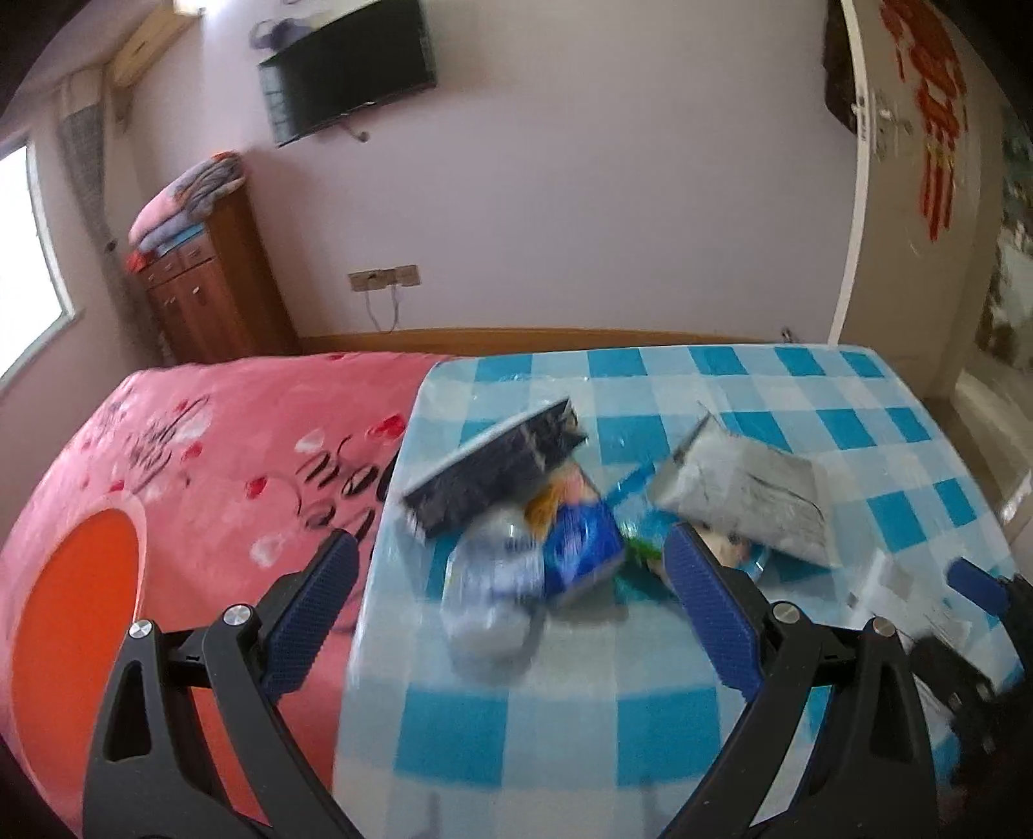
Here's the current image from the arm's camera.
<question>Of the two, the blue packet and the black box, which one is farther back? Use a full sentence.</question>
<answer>Checking the blue packet against the black box, the farther from the camera turns out to be the black box.</answer>
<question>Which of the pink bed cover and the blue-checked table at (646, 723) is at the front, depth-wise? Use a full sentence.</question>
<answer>The pink bed cover and the blue-checked table differ in depth, and the closer of them is the blue-checked table.</answer>
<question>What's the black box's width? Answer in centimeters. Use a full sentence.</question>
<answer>Width-wise, the black box comes in at 4.8 cm.</answer>
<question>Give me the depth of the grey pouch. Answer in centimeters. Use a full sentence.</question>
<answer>The image puts the grey pouch at a depth of 19.8 cm.</answer>
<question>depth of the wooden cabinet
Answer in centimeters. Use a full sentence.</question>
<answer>The camera is separated from the wooden cabinet by 136.2 cm.</answer>
